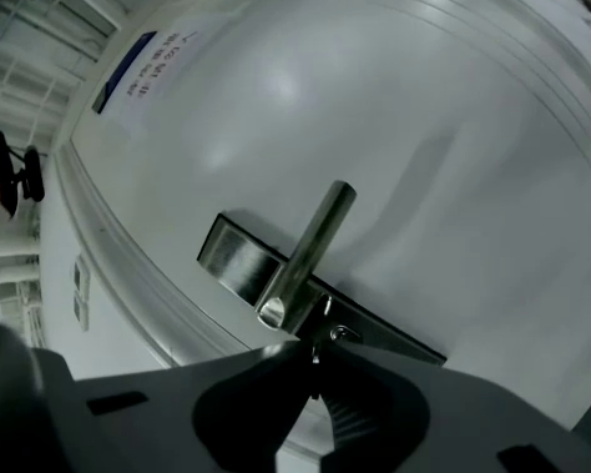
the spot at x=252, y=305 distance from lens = 21.0 centimeters
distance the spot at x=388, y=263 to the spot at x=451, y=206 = 9.7 centimeters
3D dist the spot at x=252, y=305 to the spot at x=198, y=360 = 13.2 centimeters
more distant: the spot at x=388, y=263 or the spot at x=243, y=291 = The spot at x=243, y=291
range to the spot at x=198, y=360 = 22.7 centimeters
